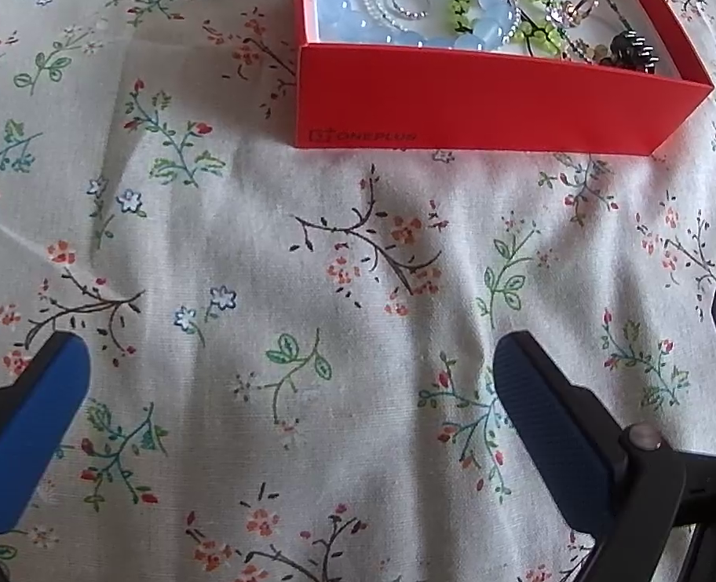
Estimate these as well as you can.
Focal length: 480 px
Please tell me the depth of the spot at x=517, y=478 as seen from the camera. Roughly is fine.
160 mm.
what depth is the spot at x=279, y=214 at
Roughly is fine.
170 mm.
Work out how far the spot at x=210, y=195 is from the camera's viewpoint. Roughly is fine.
165 mm.
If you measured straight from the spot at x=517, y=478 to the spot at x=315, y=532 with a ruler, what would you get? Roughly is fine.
72 mm.
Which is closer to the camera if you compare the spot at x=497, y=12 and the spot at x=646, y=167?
The spot at x=497, y=12.
